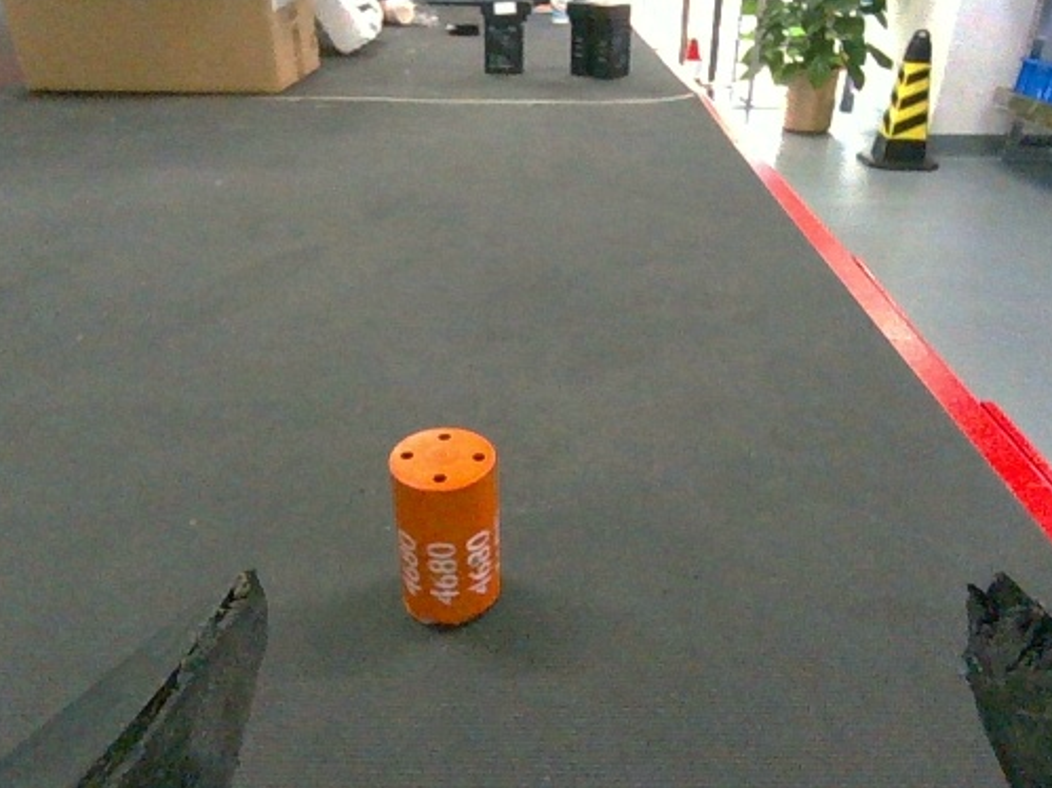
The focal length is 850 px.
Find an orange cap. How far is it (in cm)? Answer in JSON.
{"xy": [445, 489], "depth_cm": 33.8}
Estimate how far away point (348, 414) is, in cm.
54.1
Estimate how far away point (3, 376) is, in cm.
58.5
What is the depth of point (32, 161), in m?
1.089
